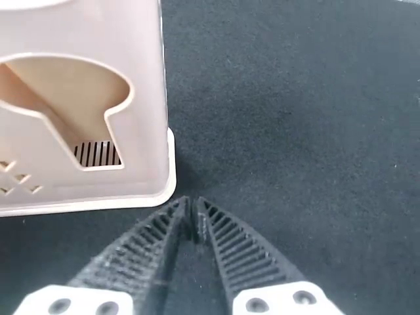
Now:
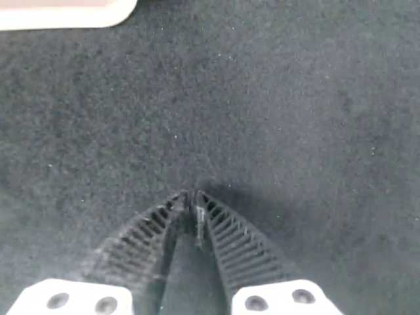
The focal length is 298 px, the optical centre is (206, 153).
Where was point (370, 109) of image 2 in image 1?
[344, 262]
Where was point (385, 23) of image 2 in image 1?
[346, 198]
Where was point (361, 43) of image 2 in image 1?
[330, 212]
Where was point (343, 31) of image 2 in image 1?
[316, 204]
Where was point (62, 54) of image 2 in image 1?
[125, 223]
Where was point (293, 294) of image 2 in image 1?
on the gripper
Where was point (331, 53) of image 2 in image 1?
[309, 220]
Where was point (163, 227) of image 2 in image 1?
on the gripper
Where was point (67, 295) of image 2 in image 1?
on the gripper
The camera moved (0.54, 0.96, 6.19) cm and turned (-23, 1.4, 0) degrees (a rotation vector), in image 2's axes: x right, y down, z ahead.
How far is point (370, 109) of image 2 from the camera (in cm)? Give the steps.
In image 1: (344, 262)
Lens distortion: small
Corrected for the turn = (344, 262) rotated by (23, -1.4, 0) degrees = (327, 137)
Disparity in x = 327 − 370 = -43 px
Pixels from centre = 327 − 206 = 121 px
Depth = (focal length × move right − pixels from centre × move ahead) / disparity = (298 × 0.54 − 121 × 6.19) / (-43) = (160.92 − 748.99) / (-43) = -588.07 / (-43) = 13.7 cm
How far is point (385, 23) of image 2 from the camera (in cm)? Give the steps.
In image 1: (346, 198)
Lens distortion: small
Corrected for the turn = (346, 198) rotated by (23, -1.4, 0) degrees = (340, 77)
Disparity in y = 77 − 23 = 54 px
Pixels from centre = 77 − 153 = -76 px
Depth = (focal length × move down − pixels from centre × move ahead) / disparity = (298 × 0.96 − (-76) × 6.19) / 54 = (286.08 − (-470.44)) / 54 = 756.52 / 54 = 14.0 cm
